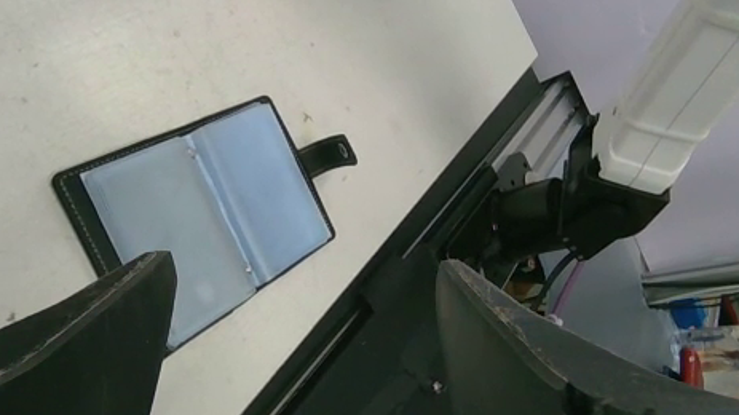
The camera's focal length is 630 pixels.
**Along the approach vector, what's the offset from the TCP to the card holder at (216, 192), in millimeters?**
The card holder at (216, 192) is 145 millimeters ahead.

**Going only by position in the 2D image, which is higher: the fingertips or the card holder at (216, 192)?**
The card holder at (216, 192) is higher in the 2D image.

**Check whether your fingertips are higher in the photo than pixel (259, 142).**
No.

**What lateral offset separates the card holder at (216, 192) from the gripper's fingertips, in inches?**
Best guess: 2 inches left.

